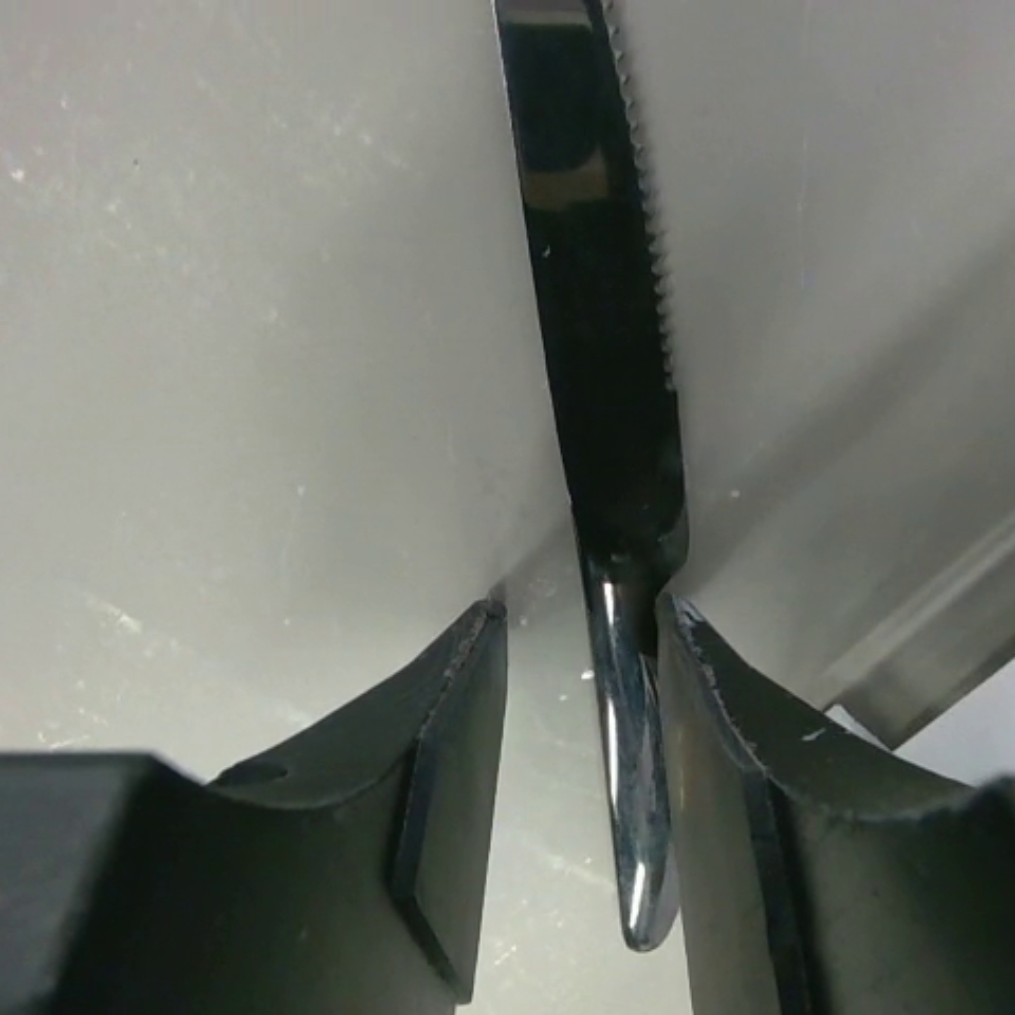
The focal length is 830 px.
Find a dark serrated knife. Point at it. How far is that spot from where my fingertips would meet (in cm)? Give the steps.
Where the fingertips would meet: at (578, 615), depth ≈ 14.9 cm
Dark serrated knife: at (578, 146), depth ≈ 11.5 cm
Forward = object depth − fingertip depth = 11.5 − 14.9 = -3.4 cm
Right of the fingertips ≈ 0.0 cm
Down from the fingertips ≈ -7.0 cm
Straight-line distance = √(forward² + right² + down²) = √((-3.4)² + 0.0² + (-7.0)²) = 7.8 cm
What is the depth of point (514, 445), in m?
0.136
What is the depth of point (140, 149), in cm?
11.2
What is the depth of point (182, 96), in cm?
11.0
